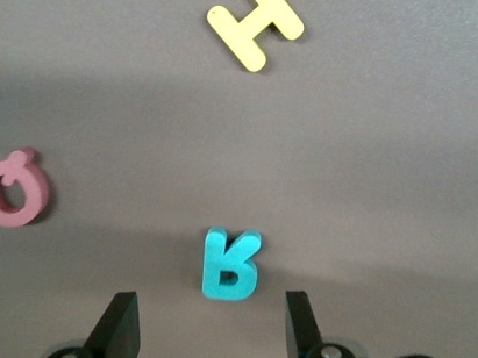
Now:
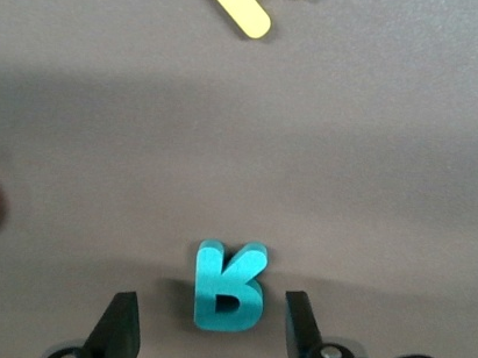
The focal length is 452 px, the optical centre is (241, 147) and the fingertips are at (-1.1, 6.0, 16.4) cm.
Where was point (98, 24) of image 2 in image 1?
[132, 57]
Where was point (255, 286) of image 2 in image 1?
[251, 264]
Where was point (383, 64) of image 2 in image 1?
[355, 91]
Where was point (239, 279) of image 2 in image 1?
[238, 259]
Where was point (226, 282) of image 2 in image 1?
[227, 261]
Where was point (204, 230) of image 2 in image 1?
[212, 218]
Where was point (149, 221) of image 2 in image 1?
[168, 210]
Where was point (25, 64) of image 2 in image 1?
[74, 85]
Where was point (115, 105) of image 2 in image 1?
[144, 119]
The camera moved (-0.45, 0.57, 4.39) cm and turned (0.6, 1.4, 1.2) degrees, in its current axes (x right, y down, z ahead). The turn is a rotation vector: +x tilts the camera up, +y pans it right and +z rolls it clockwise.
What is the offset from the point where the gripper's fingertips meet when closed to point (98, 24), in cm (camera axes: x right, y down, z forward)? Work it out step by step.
Match in image 1: (132, 57)
Lens distortion: small
Without the rotation = (132, 57) rotated by (-0.6, -1.4, -1.2) degrees = (119, 64)
Disparity in y = 64 − 24 = 40 px
Pixels from centre = 64 − 147 = -83 px
Depth = (focal length × move down − pixels from centre × move ahead) / disparity = (452 × 0.57 − (-83) × 4.39) / 40 = (257.64 − (-364.37)) / 40 = 622.01 / 40 = 15.6 cm
Right of the camera = (x − centre x) × depth / focal length = (98 − 241) × 15.6 / 452 = -4.9 cm
Down from the camera = (y − centre y) × depth / focal length = (24 − 147) × 15.6 / 452 = -4.2 cm
From the fingertips = (right, down, depth) − fingertips = (-4.9, -4.2, 15.6) − (-1.1, 6.0, 16.4) = (-3.8, -10.2, -0.8) cm
Between the fingers? no
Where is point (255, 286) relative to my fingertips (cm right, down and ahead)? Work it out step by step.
Match in image 1: (251, 264)
Lens distortion: small
Without the rotation = (251, 264) rotated by (-0.6, -1.4, -1.2) degrees = (242, 269)
Disparity in y = 269 − 286 = -17 px
Pixels from centre = 269 − 147 = 122 px
Depth = (focal length × move down − pixels from centre × move ahead) / disparity = (452 × 0.57 − 122 × 4.39) / (-17) = (257.64 − 535.58) / (-17) = -277.94 / (-17) = 16.3 cm
Right of the camera = (x − centre x) × depth / focal length = (255 − 241) × 16.3 / 452 = 0.5 cm
Down from the camera = (y − centre y) × depth / focal length = (286 − 147) × 16.3 / 452 = 5.0 cm
From the fingertips = (right, down, depth) − fingertips = (0.5, 5.0, 16.3) − (-1.1, 6.0, 16.4) = (1.6, -1.0, -0.1) cm
Between the fingers? yes
